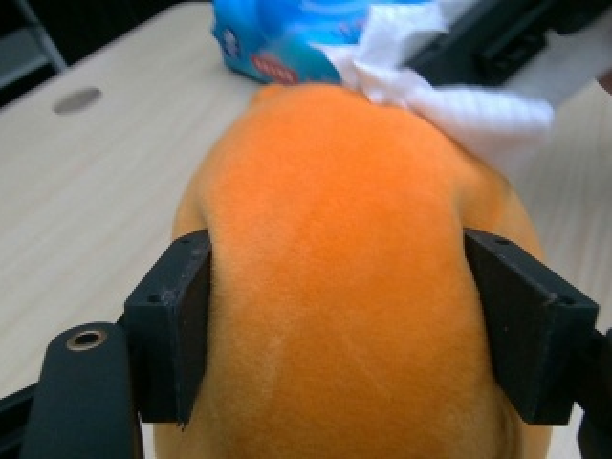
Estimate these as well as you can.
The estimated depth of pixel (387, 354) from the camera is 3.0 inches.
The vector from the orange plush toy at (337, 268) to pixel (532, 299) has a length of 1.3 inches.
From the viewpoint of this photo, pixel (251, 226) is 3.4 inches away.
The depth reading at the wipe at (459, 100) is 4.5 inches.
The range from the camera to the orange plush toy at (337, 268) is 3.2 inches.
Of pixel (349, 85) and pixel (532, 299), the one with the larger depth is pixel (349, 85).
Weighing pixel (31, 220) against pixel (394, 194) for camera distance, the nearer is pixel (394, 194).
